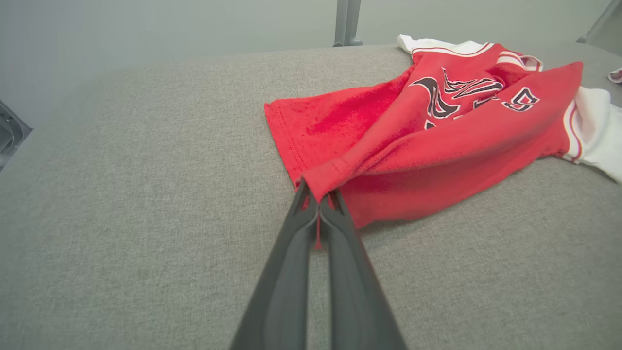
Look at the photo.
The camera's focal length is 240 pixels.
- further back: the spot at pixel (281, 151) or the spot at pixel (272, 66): spot at pixel (272, 66)
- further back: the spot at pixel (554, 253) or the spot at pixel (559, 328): spot at pixel (554, 253)
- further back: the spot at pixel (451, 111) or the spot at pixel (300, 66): spot at pixel (300, 66)
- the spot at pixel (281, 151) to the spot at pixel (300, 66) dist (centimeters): 17
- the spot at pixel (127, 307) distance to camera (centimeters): 15
